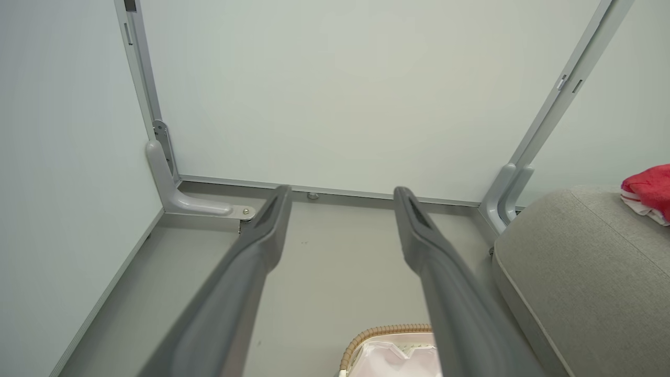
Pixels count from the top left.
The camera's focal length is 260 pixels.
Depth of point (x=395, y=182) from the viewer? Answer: Approx. 29.2in.
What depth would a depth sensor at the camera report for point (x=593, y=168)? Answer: Approx. 28.0in.
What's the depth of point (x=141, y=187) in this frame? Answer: Approx. 20.0in.
